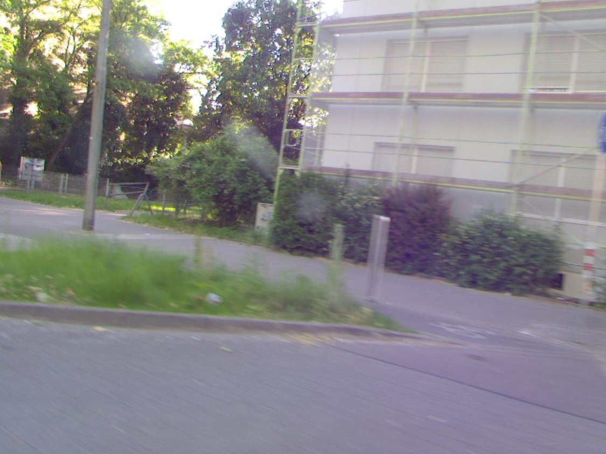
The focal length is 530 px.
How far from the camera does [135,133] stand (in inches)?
1588

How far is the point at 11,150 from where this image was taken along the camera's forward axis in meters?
32.9

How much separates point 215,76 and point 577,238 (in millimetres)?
33784

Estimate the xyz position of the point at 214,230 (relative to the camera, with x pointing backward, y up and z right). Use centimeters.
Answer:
(-1690, -10, -266)

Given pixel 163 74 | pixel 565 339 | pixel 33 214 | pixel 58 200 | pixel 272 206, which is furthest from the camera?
pixel 163 74

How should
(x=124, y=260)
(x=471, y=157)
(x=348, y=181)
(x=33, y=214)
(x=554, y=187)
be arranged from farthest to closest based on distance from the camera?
(x=33, y=214) > (x=348, y=181) > (x=471, y=157) > (x=554, y=187) > (x=124, y=260)

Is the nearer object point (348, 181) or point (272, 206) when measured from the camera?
point (348, 181)

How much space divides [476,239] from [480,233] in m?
0.17

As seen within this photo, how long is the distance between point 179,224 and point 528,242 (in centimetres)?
1092

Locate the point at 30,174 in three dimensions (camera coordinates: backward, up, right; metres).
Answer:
(-25.55, 2.30, -12.04)

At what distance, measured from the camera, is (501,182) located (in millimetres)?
12414

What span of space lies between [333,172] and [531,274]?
6.07m

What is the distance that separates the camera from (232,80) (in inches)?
1341

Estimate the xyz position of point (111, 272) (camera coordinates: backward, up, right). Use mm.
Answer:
(-6634, -514, -2232)

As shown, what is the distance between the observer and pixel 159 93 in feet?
126

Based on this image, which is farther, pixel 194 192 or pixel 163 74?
pixel 163 74

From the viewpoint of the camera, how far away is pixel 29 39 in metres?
34.8

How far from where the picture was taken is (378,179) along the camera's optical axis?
1370 centimetres

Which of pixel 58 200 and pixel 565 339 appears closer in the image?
pixel 565 339

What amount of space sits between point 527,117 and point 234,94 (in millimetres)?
26579

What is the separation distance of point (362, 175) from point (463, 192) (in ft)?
8.79

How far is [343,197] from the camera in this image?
13964 millimetres

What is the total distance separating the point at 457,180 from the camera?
12383mm
